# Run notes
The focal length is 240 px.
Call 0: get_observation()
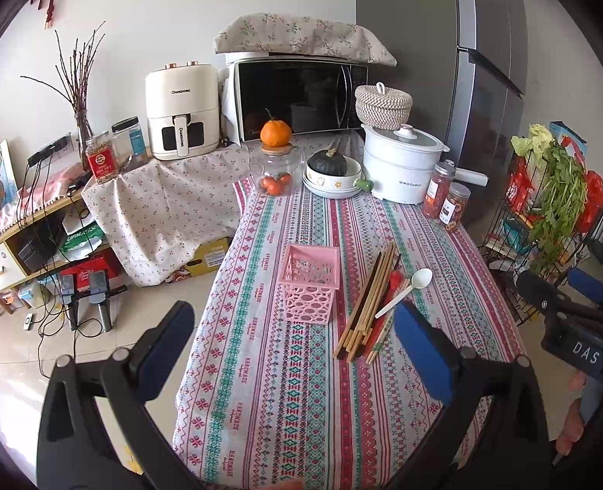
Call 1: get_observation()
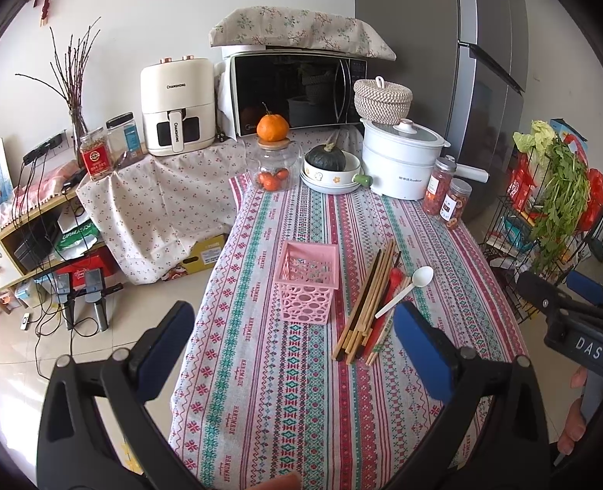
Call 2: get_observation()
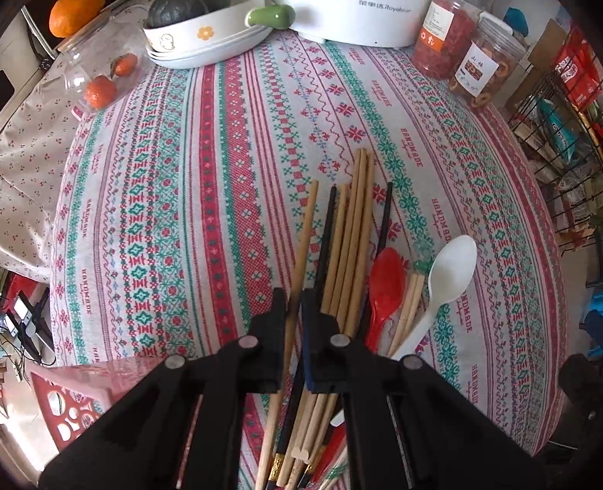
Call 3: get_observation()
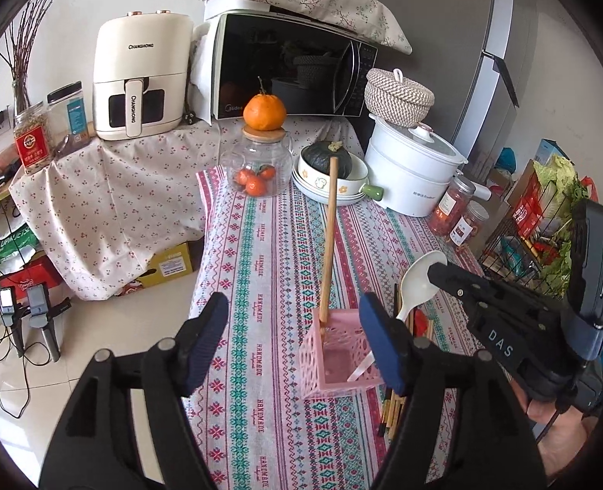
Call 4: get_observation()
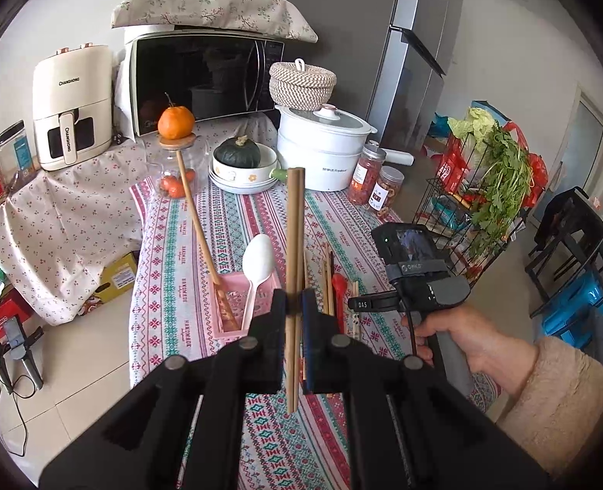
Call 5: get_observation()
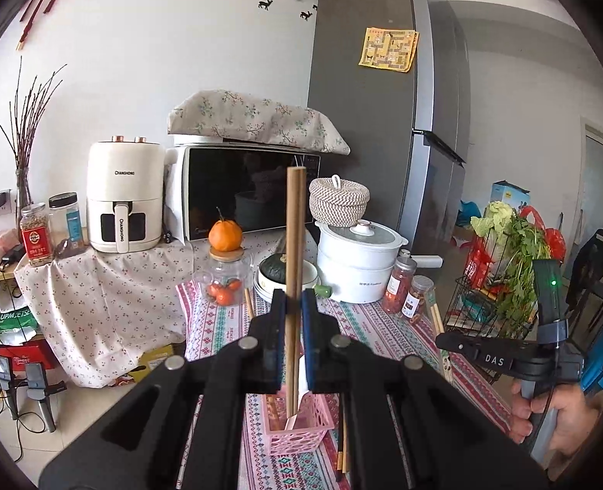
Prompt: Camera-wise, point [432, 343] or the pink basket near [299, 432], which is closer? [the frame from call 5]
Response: the pink basket near [299, 432]

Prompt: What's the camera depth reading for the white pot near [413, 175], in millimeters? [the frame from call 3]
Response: approximately 431 millimetres

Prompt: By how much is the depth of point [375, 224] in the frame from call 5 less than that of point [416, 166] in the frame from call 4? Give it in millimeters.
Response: 1248 millimetres

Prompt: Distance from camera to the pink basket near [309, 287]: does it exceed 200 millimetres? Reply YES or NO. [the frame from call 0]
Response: YES

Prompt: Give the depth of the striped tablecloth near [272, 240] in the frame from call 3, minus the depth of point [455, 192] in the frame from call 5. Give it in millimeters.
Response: -694 millimetres

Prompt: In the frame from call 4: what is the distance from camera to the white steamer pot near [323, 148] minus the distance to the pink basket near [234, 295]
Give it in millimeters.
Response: approximately 227 millimetres

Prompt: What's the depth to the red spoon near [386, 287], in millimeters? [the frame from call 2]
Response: approximately 142 millimetres

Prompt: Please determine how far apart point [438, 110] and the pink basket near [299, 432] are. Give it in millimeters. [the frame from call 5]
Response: approximately 921 millimetres

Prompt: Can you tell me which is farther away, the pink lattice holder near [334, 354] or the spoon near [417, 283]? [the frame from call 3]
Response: the pink lattice holder

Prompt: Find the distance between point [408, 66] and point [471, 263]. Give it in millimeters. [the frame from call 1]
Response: approximately 712 millimetres

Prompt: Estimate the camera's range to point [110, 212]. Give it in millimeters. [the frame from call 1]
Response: approximately 550 millimetres

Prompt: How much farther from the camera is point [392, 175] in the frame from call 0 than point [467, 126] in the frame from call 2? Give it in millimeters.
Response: 363 millimetres

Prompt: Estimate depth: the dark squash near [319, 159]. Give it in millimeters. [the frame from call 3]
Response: approximately 430 millimetres

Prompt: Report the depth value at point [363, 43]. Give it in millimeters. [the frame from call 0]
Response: approximately 527 millimetres

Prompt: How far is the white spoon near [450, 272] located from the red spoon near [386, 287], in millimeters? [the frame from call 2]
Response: approximately 53 millimetres

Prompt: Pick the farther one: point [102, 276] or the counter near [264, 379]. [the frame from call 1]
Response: point [102, 276]

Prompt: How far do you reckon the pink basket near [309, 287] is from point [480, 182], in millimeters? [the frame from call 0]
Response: approximately 662 millimetres

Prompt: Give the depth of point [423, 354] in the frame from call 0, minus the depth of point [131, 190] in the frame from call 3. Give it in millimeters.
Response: -364 millimetres

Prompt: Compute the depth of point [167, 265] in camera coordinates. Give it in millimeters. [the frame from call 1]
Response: approximately 660 millimetres

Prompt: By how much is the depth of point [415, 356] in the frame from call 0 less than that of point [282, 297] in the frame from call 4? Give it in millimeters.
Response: 34 millimetres

